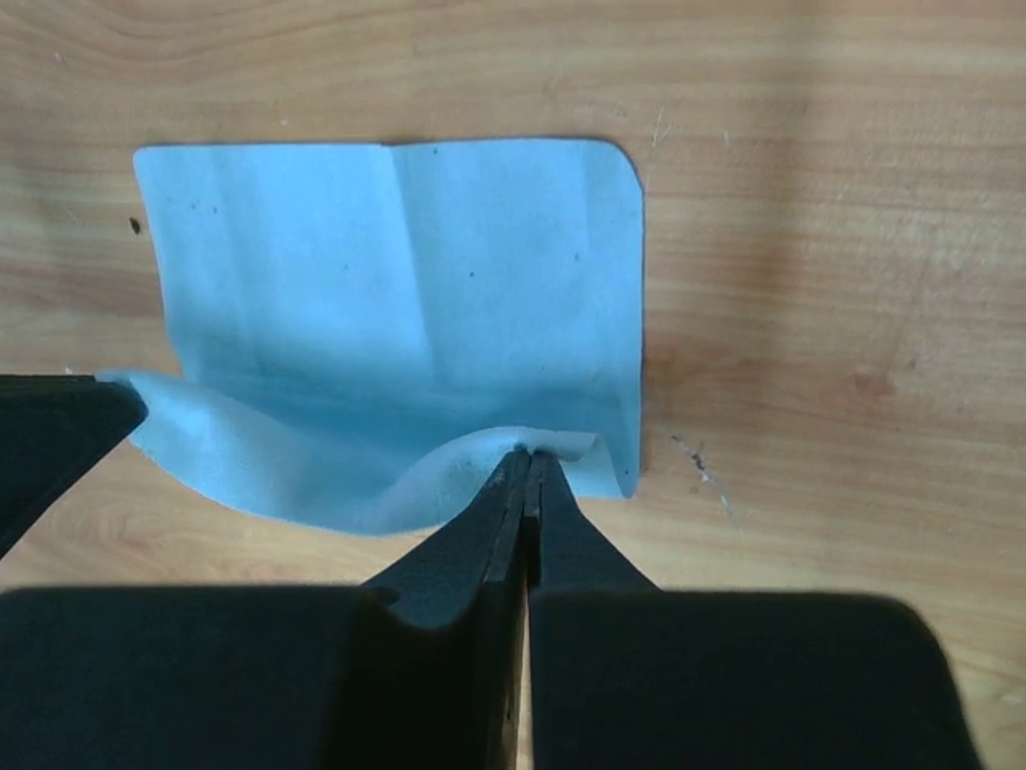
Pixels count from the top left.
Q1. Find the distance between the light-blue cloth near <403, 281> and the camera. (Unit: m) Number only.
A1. 0.169

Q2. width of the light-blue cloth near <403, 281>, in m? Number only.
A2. 0.097

